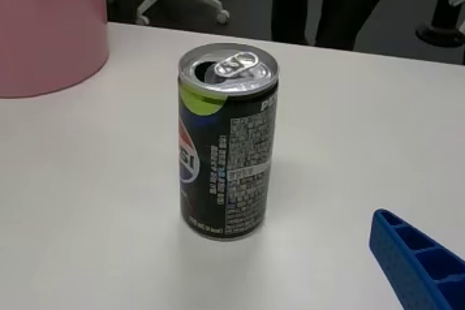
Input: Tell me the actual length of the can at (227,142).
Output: 11.3 cm
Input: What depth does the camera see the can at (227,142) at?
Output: 26.1 cm
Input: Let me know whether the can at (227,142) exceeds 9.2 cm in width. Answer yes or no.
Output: No
